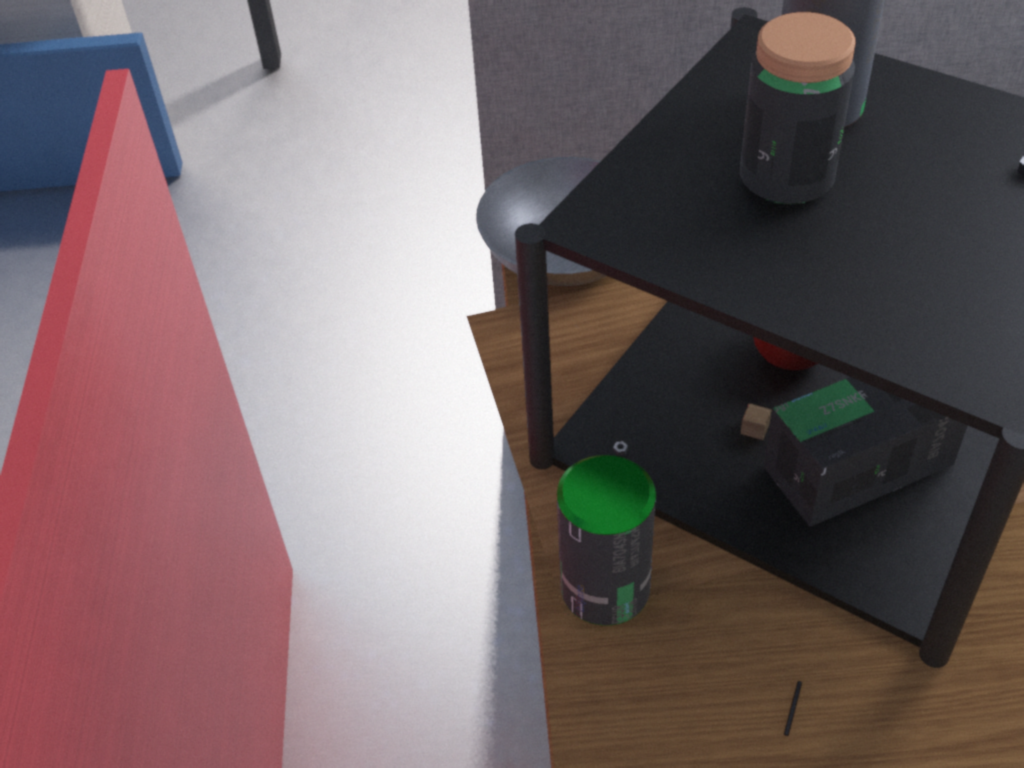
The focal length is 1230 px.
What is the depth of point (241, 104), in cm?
241.8
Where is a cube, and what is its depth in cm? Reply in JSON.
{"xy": [756, 421], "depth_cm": 97.8}
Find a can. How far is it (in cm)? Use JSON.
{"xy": [605, 538], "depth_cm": 80.8}
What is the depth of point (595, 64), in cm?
138.7
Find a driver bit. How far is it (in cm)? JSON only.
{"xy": [793, 708], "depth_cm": 84.0}
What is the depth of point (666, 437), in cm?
99.5
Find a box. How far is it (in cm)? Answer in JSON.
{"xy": [854, 447], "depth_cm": 88.8}
